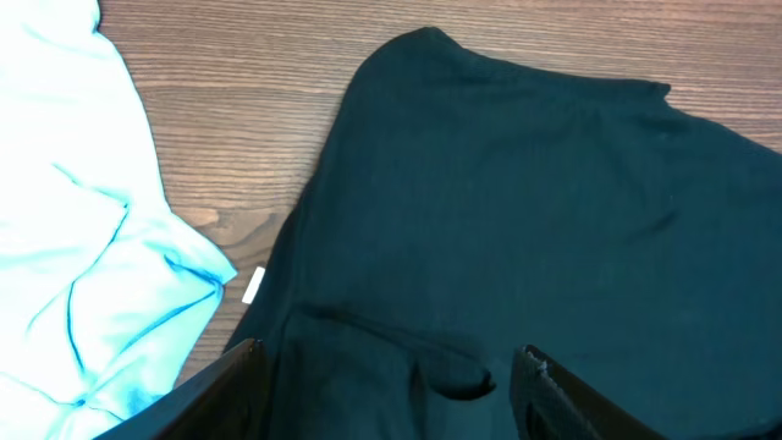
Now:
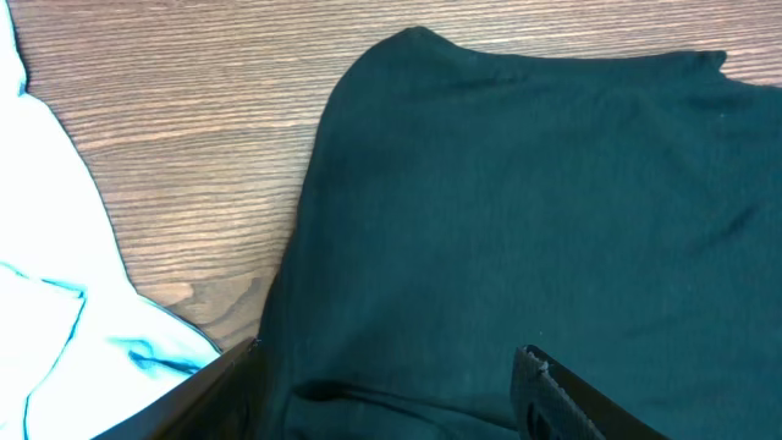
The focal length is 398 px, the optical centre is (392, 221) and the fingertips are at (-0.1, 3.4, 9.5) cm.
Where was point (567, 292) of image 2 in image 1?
[525, 260]
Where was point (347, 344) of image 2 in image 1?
[343, 277]
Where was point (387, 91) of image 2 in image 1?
[402, 76]
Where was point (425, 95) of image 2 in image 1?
[432, 84]
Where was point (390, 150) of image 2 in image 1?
[398, 126]
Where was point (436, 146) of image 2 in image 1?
[436, 127]
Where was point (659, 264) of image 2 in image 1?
[599, 246]
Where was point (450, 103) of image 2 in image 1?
[451, 93]
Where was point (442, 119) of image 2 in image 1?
[443, 105]
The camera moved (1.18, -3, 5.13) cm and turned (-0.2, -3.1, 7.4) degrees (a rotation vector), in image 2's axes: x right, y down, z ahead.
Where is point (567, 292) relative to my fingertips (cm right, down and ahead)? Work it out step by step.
Match in image 1: (525, 260)
Lens distortion: small
Without the rotation = (525, 260) rotated by (0.2, 3.1, -7.4) degrees = (553, 240)
Parallax in y = 240 - 292 = -52 px
Pixels from centre = 240 - 221 = 19 px
Depth = (focal length · move down - pixels from centre · move ahead) / parallax = (398 · (-3) - 19 · 5.13) / (-52) = (-1194 - 97.47) / (-52) = -1291.47 / (-52) = 24.8 cm
Right of the camera = (x - centre x) · depth / focal length = (567 - 392) · 24.8 / 398 = 10.9 cm
Down from the camera = (y - centre y) · depth / focal length = (292 - 221) · 24.8 / 398 = 4.4 cm
Offset = (right, down, depth) - fingertips = (10.9, 4.4, 24.8) - (-0.1, 3.4, 9.5) = (11.0, 1.0, 15.3) cm
Would closing now pinch that exact spot? no
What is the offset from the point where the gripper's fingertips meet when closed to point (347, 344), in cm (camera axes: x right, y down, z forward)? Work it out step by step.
Match in image 1: (343, 277)
Lens distortion: small
Without the rotation = (343, 277) rotated by (0.2, 3.1, -7.4) degrees = (372, 280)
Parallax in y = 280 - 344 = -64 px
Pixels from centre = 280 - 221 = 59 px
Depth = (focal length · move down - pixels from centre · move ahead) / parallax = (398 · (-3) - 59 · 5.13) / (-64) = (-1194 - 302.67) / (-64) = -1496.67 / (-64) = 23.4 cm
Right of the camera = (x - centre x) · depth / focal length = (347 - 392) · 23.4 / 398 = -2.6 cm
Down from the camera = (y - centre y) · depth / focal length = (344 - 221) · 23.4 / 398 = 7.2 cm
Offset = (right, down, depth) - fingertips = (-2.6, 7.2, 23.4) - (-0.1, 3.4, 9.5) = (-2.5, 3.8, 13.9) cm
Would closing now pinch that exact spot? no
